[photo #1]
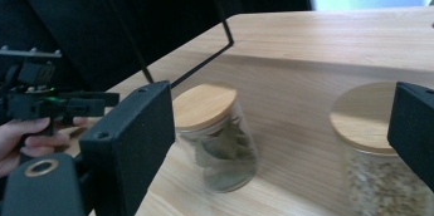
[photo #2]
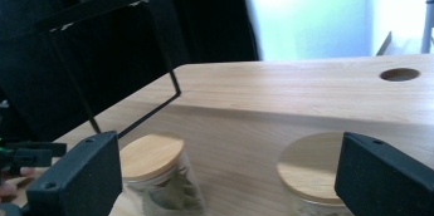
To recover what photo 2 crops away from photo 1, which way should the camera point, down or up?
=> down
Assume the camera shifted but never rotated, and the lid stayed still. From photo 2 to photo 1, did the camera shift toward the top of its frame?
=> no
